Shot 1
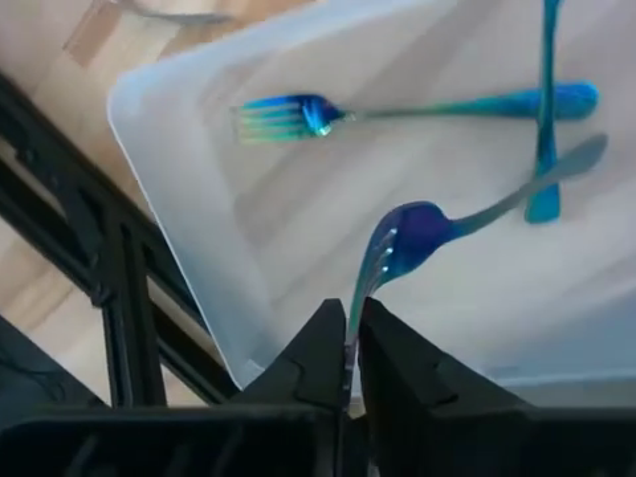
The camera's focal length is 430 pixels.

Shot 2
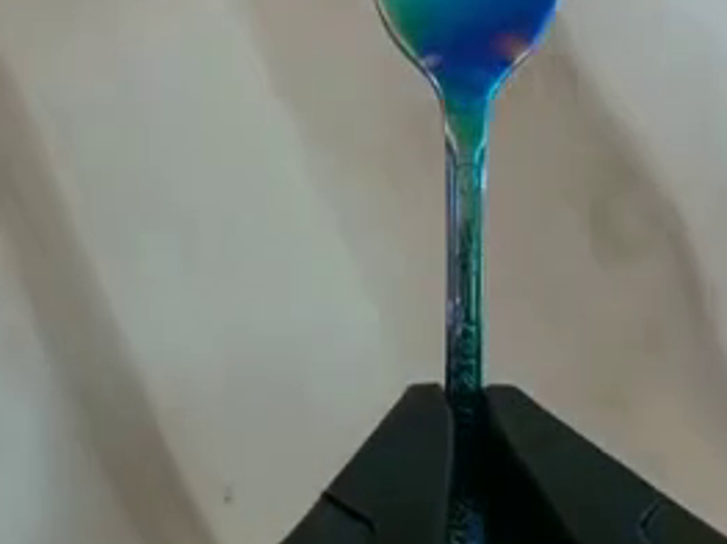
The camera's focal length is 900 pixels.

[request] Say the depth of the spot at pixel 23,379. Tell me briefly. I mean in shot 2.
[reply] 16.7 cm or so.
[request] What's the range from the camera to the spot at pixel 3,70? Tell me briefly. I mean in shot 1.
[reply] Roughly 26.2 cm.
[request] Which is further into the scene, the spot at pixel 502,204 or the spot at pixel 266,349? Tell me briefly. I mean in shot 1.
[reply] It's the spot at pixel 266,349.
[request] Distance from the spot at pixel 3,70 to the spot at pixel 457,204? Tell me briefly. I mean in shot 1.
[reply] That's roughly 28.9 cm.
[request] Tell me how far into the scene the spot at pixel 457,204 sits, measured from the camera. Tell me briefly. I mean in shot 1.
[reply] 24.5 cm from the camera.
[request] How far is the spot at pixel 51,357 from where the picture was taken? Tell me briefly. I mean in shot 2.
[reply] Looks like 16.8 cm.
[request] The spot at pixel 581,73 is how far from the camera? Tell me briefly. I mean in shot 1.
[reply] Roughly 20.4 cm from the viewpoint.
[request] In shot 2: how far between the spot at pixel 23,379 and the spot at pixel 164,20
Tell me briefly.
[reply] Looks like 7.2 cm.
